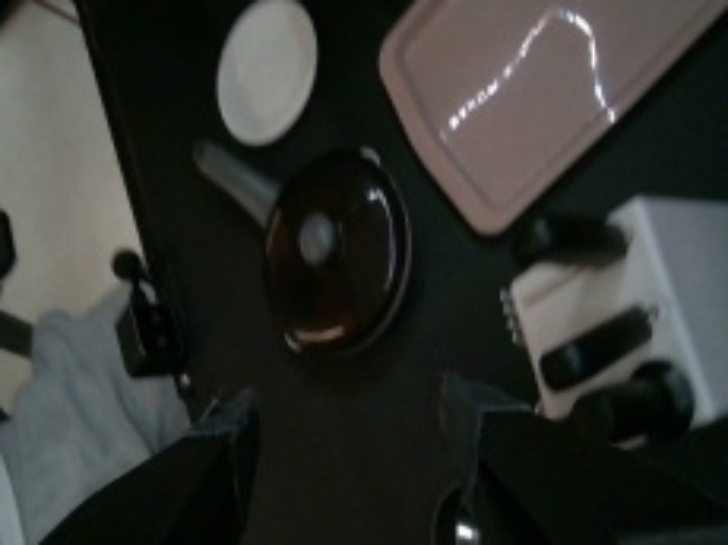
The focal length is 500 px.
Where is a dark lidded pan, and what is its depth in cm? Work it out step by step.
Position in the image: (340, 251)
Endpoints: (267, 253), (395, 189)
Size in pixels = √((395 − 267)² + (253 − 189)²) = 143 px
True size ≈ 10.2 cm
Depth = focal length × true size ÷ size in pixels = 500 × 10.2 ÷ 143 = 35.7 cm
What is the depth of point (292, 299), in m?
0.366
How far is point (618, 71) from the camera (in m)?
0.328
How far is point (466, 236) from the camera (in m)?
0.356
